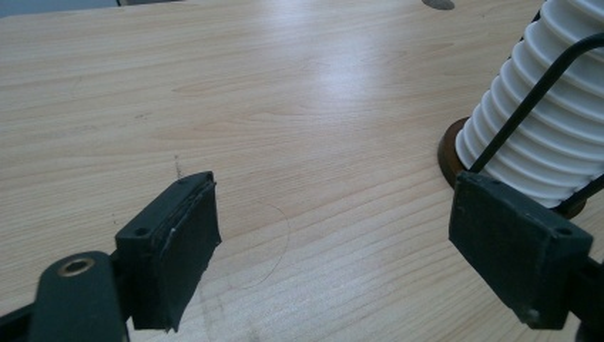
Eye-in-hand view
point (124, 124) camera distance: 24.1 cm.
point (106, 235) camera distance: 18.3 cm.
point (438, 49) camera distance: 35.6 cm.
